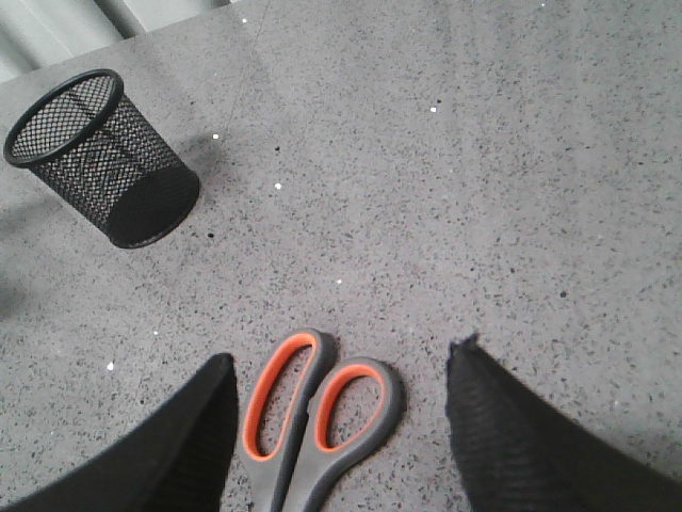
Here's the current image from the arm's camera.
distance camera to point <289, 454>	23.7 centimeters
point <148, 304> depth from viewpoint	34.4 centimeters
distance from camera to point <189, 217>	38.5 centimeters
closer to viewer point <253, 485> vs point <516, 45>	point <253, 485>
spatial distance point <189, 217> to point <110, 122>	8.2 centimeters
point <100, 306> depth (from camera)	36.0 centimeters
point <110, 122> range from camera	35.7 centimeters
